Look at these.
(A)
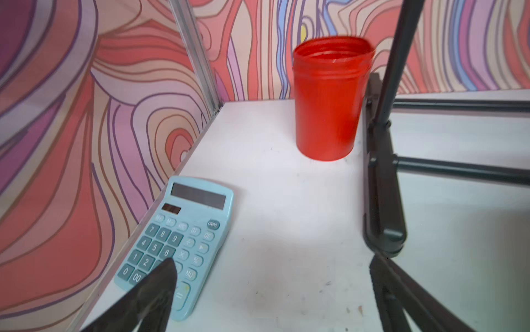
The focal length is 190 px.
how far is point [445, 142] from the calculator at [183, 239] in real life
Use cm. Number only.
42.9
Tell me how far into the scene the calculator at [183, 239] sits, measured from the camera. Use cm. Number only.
23.8
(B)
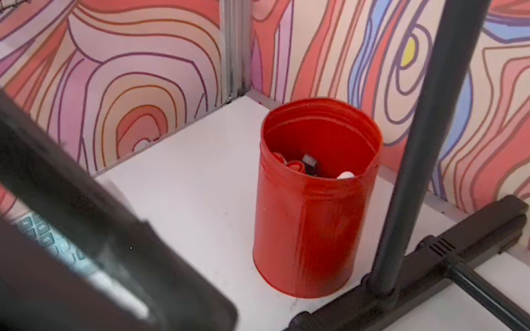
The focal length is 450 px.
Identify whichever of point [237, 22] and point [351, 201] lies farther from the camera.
point [237, 22]
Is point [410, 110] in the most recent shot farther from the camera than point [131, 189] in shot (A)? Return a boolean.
True
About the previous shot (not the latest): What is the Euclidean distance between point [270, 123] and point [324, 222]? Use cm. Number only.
25.2
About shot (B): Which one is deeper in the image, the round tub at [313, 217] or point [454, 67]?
round tub at [313, 217]
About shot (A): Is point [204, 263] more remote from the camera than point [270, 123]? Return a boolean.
False
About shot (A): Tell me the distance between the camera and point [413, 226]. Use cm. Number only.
22.6
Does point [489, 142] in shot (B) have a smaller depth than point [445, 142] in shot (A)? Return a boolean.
False
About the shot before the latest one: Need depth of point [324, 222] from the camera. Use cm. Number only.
24.7
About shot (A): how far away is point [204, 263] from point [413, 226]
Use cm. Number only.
25.5
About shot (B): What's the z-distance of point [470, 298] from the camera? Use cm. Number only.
48.2
